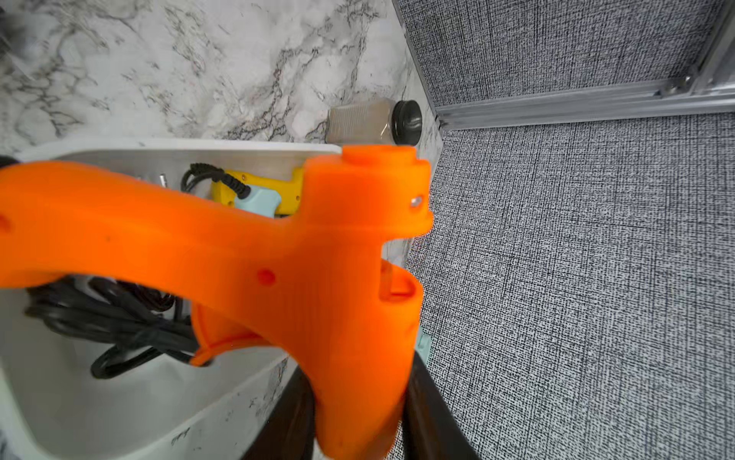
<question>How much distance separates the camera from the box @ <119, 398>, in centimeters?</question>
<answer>Maybe 16.2 cm.</answer>
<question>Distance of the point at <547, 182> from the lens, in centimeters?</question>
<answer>49.2 cm.</answer>
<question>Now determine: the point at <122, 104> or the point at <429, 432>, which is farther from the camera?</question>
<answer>The farther one is the point at <122, 104>.</answer>
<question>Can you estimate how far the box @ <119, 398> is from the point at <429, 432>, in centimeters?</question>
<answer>Just about 20.7 cm.</answer>
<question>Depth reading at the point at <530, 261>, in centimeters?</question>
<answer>It's roughly 46.2 cm from the lens.</answer>
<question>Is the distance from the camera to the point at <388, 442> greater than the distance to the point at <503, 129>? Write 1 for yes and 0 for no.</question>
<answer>0</answer>
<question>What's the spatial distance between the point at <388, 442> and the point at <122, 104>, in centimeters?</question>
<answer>Just about 22.8 cm.</answer>
